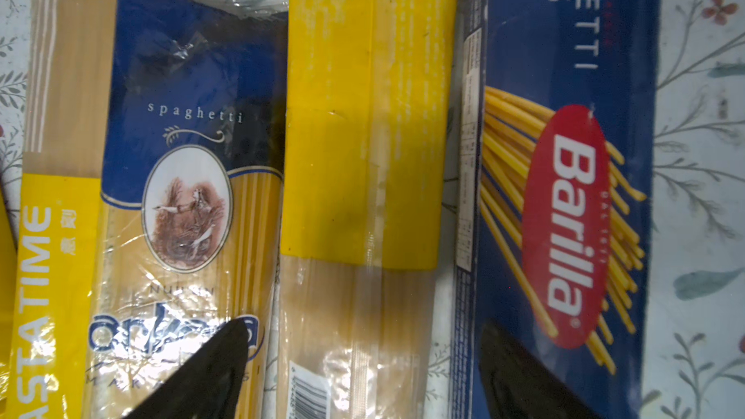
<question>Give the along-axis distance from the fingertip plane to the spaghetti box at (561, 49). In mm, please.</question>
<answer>50mm more.</answer>
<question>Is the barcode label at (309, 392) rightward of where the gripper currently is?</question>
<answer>No</answer>
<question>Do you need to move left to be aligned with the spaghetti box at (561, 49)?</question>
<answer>No</answer>
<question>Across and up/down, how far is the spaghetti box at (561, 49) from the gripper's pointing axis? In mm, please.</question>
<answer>It's 76mm right and 81mm up in the gripper's frame.</answer>
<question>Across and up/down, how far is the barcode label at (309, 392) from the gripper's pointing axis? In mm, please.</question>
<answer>The sideways and vertical offset from the gripper's axis to the barcode label at (309, 392) is 22mm left and 47mm down.</answer>
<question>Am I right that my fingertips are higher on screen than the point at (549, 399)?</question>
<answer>Yes.</answer>
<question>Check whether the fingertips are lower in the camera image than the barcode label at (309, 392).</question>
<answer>No.</answer>
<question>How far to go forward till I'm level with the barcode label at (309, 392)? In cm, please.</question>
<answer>The barcode label at (309, 392): 0.8cm.</answer>
